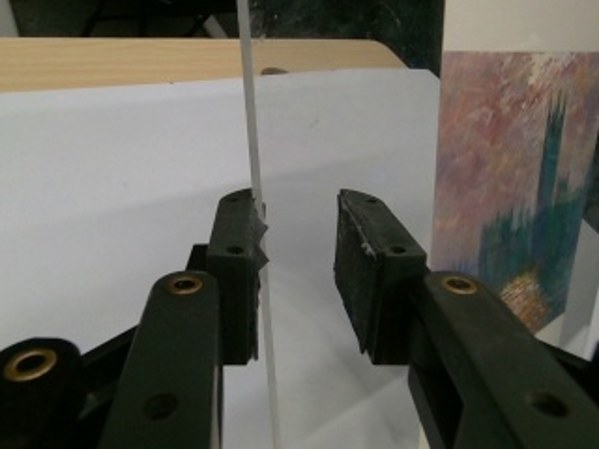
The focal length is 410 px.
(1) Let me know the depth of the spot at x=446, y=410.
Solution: Roughly 7.2 cm from the viewpoint.
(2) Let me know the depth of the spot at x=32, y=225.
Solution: Roughly 24.4 cm from the viewpoint.
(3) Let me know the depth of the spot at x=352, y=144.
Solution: Roughly 11.0 cm from the viewpoint.
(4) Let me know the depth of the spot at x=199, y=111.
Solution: Roughly 36.3 cm from the viewpoint.
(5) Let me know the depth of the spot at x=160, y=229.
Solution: Roughly 27.7 cm from the viewpoint.
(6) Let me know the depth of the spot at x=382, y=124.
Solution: Roughly 11.5 cm from the viewpoint.
